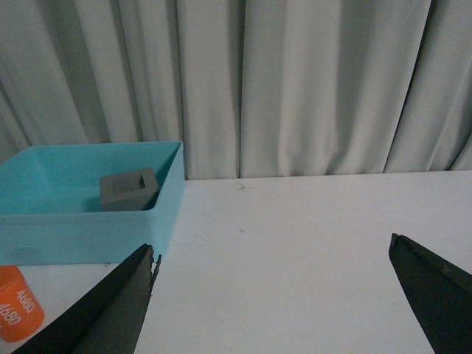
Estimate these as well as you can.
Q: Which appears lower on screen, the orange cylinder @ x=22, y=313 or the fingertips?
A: The orange cylinder @ x=22, y=313
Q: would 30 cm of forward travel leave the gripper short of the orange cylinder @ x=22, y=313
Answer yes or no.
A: No
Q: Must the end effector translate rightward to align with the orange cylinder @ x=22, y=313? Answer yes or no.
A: No
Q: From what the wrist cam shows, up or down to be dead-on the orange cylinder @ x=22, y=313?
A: Down
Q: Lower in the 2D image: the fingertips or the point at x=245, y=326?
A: The point at x=245, y=326
